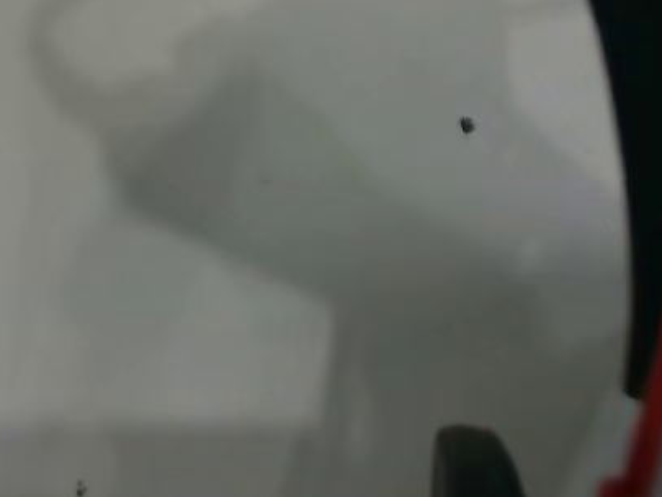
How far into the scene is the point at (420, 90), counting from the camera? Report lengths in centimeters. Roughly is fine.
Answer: About 29 cm.
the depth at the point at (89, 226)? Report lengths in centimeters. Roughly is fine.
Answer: About 26 cm.
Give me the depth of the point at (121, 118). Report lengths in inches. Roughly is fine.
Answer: About 10 in.
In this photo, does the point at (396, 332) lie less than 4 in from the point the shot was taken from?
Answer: No.
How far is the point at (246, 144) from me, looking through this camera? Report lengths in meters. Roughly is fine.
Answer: About 0.27 m.
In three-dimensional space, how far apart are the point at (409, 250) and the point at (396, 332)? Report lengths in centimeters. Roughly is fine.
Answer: About 2 cm.
